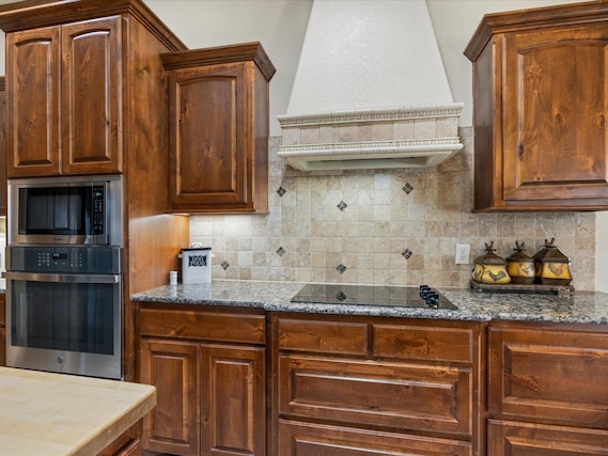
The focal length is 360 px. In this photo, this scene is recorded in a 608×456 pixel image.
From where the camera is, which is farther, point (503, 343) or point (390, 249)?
point (390, 249)

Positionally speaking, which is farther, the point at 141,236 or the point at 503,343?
the point at 141,236

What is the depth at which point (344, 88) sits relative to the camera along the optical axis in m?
1.98

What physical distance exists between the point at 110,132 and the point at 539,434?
251cm

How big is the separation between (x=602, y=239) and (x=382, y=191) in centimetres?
126

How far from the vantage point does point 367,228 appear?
2.37 m

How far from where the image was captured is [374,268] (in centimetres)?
237

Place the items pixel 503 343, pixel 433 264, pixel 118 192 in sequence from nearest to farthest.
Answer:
pixel 503 343
pixel 118 192
pixel 433 264

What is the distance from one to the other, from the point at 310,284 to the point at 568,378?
1.37 meters

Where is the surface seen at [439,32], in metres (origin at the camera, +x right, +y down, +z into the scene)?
(0.86, -1.25, 2.33)

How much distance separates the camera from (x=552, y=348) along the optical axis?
157cm

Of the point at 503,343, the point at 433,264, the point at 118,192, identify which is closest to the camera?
the point at 503,343

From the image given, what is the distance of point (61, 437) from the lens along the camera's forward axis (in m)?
0.55

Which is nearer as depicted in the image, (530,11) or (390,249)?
(530,11)

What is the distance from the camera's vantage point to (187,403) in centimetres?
188

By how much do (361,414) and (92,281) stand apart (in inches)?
60.9

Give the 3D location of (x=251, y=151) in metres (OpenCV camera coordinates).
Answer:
(-0.32, -0.46, 2.16)

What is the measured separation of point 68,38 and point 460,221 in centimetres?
253

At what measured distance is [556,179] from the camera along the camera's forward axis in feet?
5.96

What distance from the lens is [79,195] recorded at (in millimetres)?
1956

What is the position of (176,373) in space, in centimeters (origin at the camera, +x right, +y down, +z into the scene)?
(-68, 77, 189)

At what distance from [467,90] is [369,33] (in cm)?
76

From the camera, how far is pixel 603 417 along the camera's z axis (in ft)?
5.02
